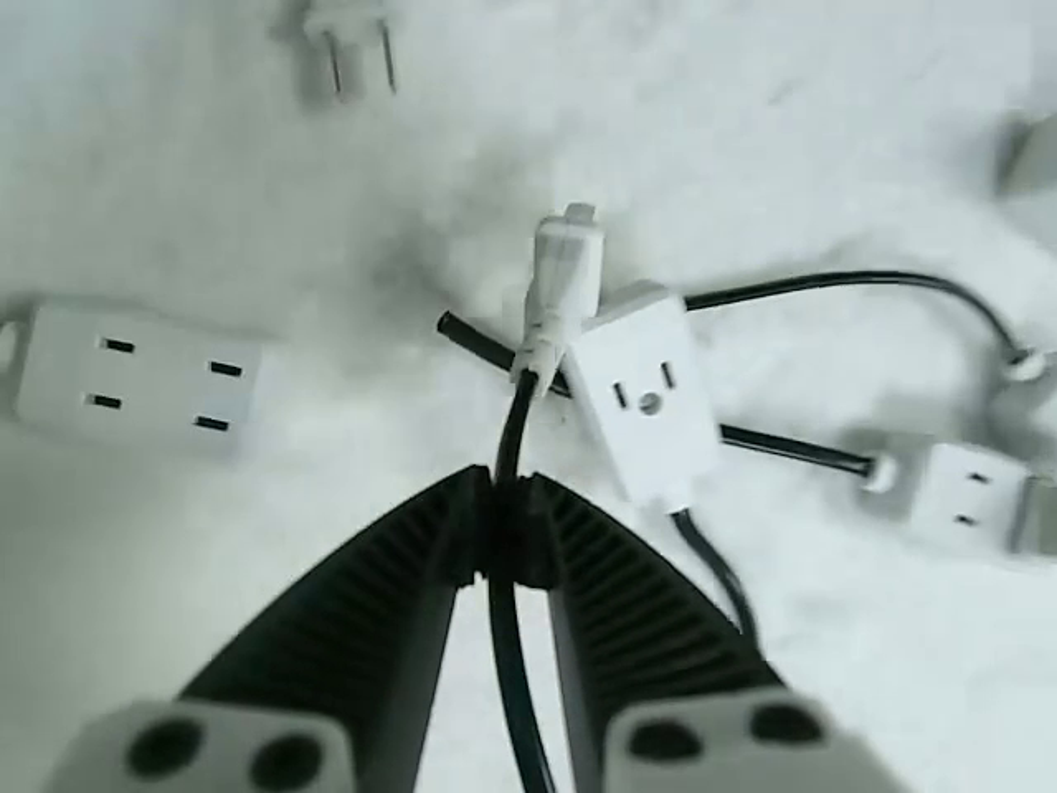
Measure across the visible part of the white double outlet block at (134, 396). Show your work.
Actual size ≈ 3.0 cm
Edge pixels: (127, 444), (148, 313)
Apparent size = sqrt((148 - 127)^2 + (444 - 313)^2) = 133 px
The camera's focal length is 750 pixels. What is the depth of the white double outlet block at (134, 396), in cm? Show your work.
Depth = focal length * actual size / apparent size = 750 * 3.0 / 133 = 16.9 cm
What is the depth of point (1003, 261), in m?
0.229
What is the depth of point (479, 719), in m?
0.195
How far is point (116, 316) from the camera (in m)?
0.171
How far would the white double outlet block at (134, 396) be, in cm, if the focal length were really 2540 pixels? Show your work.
Depth = focal length * actual size / apparent size = 2540 * 3.0 / 133 = 57.3 cm
